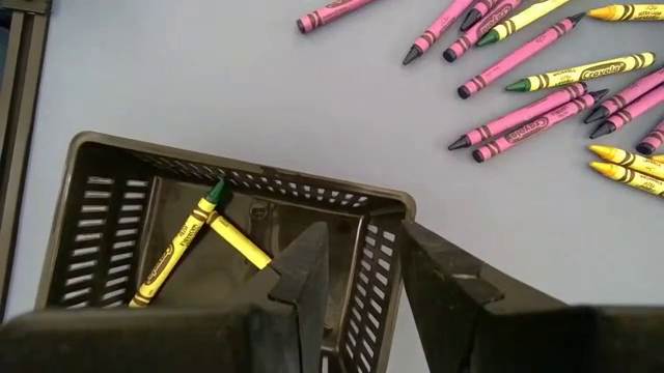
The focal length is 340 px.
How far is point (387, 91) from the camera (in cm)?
20.6
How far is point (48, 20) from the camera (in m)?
0.204
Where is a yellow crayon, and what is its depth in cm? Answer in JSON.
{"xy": [226, 231], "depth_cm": 19.3}
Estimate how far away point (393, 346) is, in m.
0.202
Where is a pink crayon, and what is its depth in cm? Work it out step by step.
Location: (579, 104)
Endpoints: (473, 158), (606, 90)
Apparent size = √((606 − 473)² + (158 − 90)²) = 149 px
True size ≈ 9.4 cm
Depth = focal length × true size / apparent size = 340 × 9.4 / 149 = 21.4 cm
